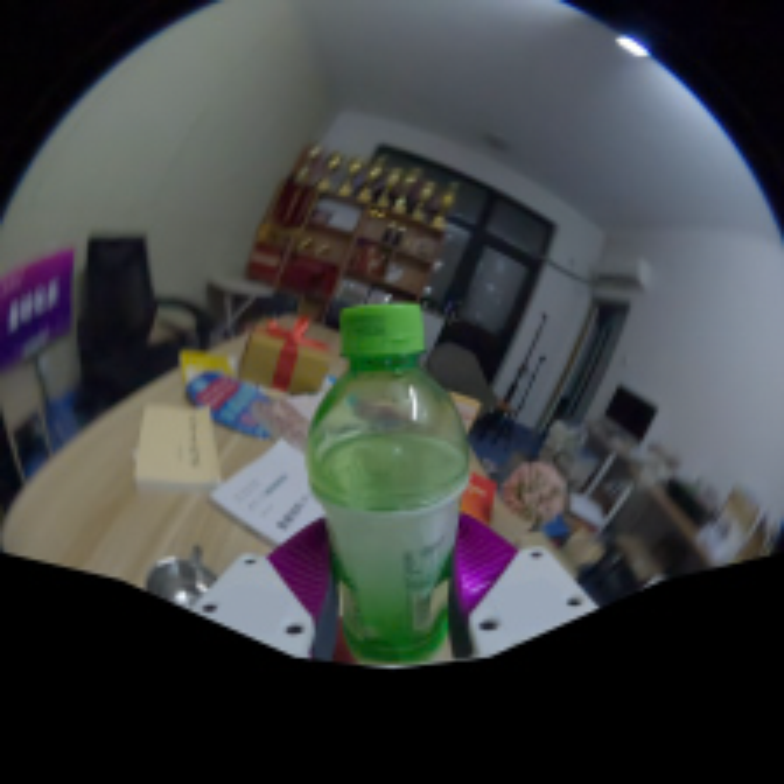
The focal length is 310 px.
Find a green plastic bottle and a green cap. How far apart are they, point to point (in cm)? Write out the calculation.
Green plastic bottle: pixel (386, 491), depth ≈ 8.2 cm
Green cap: pixel (383, 341), depth ≈ 8.8 cm
Offset across the image ≈ 4.2 cm
Depth offset = 8.8 − 8.2 = 0.6 cm
Distance = √(offset across the image² + depth offset²) = √(4.2² + 0.6²) = 4.2 cm
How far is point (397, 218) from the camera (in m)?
2.666
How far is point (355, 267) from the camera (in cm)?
278.0
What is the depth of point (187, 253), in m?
1.595
